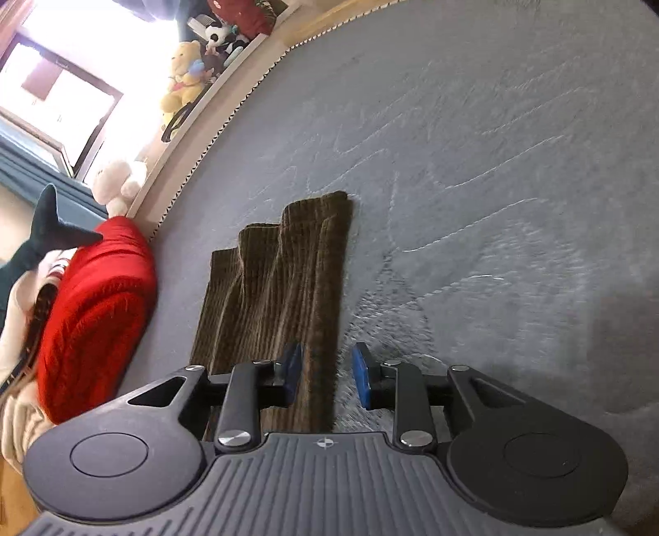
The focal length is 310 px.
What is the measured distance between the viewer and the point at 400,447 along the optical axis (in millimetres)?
58

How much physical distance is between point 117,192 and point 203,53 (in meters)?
0.712

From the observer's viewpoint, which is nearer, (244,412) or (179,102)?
(244,412)

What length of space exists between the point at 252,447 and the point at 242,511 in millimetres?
19

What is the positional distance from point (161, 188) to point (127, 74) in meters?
1.160

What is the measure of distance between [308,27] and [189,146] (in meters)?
0.653

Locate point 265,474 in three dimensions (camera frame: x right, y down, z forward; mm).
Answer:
(-12, 35, 49)

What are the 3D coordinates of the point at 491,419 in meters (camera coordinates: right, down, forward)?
(0.038, 0.032, 0.062)

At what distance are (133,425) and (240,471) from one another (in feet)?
0.099

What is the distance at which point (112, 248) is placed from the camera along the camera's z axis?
678 millimetres

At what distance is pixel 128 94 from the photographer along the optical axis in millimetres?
1393

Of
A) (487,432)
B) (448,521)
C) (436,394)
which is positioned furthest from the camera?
(436,394)

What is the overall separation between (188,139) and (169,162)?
0.118 meters

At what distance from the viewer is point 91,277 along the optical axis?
592 mm

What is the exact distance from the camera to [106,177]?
959 millimetres

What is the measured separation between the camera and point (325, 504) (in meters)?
0.043

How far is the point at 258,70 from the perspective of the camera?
1.028 metres

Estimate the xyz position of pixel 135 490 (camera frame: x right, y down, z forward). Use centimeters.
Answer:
(-3.5, 3.7, 3.8)

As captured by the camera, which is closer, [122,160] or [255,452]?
[255,452]

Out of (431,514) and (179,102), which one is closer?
(431,514)

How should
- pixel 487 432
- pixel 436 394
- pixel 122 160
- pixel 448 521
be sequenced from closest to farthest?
pixel 448 521
pixel 487 432
pixel 436 394
pixel 122 160

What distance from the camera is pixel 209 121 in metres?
1.055

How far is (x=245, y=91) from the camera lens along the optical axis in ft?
3.464
